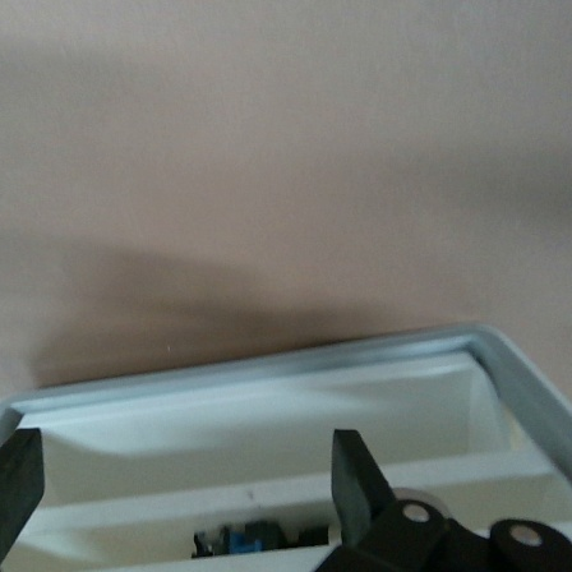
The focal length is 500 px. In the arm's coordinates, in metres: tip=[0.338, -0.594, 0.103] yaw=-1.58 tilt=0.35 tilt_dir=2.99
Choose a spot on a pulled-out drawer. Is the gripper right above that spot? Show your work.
Pulled-out drawer: pixel (290, 395)
Going straight down, the gripper lands at: (209, 297)
Gap right in the picture ≈ 0.043 m
Gap up in the picture ≈ -0.048 m
Picture right, in the arm's axes = (cos(yaw), sin(yaw)) = (cos(-1.58), sin(-1.58)) = (-0.009, -1.000)
Picture up, in the arm's axes = (-sin(yaw), cos(yaw)) = (1.000, -0.009)
Move = gap right × picture right + gap up × picture up = 0.043 × (-0.009, -1.000) + (-0.048) × (1.000, -0.009) = (-0.048, -0.043) m
Goal = tip + move = (0.338, -0.594) + (-0.048, -0.043) = (0.290, -0.637) m
Distance to move = √((-0.048)² + (-0.043)²) = 0.064 m
Lined up (within 0.02 m)? 0.064 ≥ 0.02, so no
